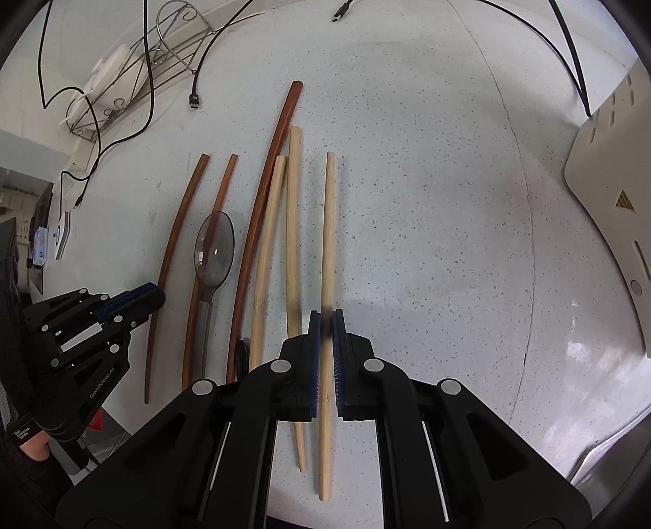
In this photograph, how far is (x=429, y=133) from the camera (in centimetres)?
13.0

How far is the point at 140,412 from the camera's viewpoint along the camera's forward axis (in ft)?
0.609

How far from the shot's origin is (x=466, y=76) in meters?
0.124

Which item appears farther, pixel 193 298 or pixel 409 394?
pixel 193 298

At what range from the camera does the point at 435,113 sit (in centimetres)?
13.0

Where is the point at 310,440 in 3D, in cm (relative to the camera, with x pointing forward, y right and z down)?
(13.3, -0.9, 12.1)

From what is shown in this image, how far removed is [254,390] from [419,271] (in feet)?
0.326

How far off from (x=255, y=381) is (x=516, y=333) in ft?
0.446

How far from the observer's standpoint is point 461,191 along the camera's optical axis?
123mm

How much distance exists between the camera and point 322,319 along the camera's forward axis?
12.9 cm

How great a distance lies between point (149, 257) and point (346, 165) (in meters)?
0.186

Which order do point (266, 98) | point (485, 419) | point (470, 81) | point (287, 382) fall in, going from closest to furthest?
point (485, 419) → point (287, 382) → point (470, 81) → point (266, 98)

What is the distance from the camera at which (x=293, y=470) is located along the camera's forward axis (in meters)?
0.133

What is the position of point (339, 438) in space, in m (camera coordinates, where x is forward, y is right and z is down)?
(0.128, 0.010, 0.115)

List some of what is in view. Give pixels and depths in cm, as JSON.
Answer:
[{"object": "pale bamboo chopstick", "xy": [327, 243], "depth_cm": 13.8}]

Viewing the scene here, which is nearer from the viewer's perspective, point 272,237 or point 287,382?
point 287,382

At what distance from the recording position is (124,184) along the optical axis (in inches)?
8.58

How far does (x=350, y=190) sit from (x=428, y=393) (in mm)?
112
